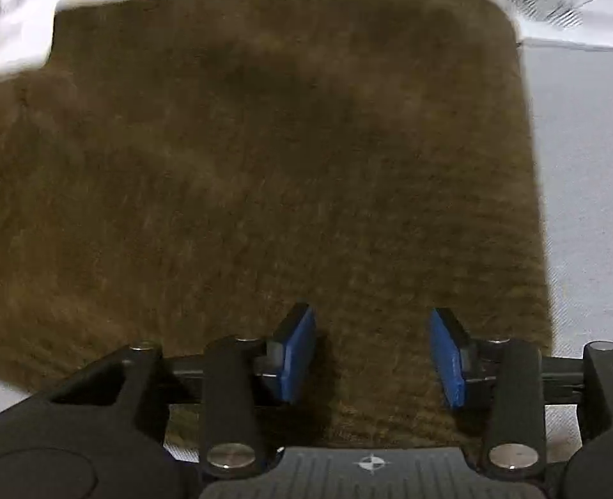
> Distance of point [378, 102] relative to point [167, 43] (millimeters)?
134 mm.
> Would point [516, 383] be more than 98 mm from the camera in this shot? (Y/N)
N.
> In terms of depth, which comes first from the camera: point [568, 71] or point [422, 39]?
Point [422, 39].
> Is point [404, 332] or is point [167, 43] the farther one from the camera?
Point [167, 43].
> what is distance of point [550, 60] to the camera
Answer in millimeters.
275 mm.
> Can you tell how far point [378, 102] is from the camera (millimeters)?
214 mm.
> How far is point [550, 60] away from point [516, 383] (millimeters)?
279 mm.
